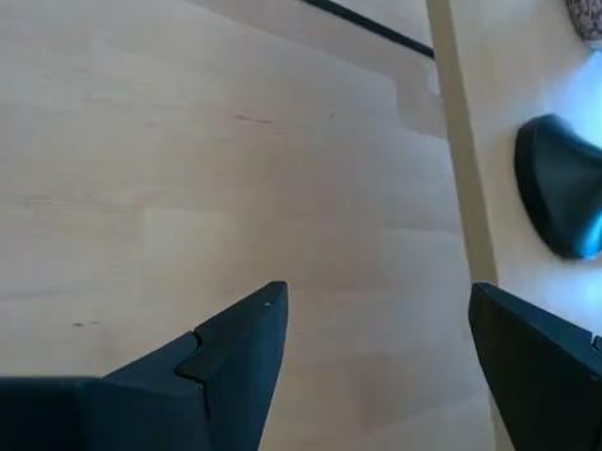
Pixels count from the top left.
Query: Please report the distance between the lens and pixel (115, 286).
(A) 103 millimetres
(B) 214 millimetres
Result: B
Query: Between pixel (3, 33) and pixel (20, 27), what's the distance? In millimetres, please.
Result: 9 millimetres.
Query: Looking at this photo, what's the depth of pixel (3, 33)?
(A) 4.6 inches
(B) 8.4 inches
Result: B
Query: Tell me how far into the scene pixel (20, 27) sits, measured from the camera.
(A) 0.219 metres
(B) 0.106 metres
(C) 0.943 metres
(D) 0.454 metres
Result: A
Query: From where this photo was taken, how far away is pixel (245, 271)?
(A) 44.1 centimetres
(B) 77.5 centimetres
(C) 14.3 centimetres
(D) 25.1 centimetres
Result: D
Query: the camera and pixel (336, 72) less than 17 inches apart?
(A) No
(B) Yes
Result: B
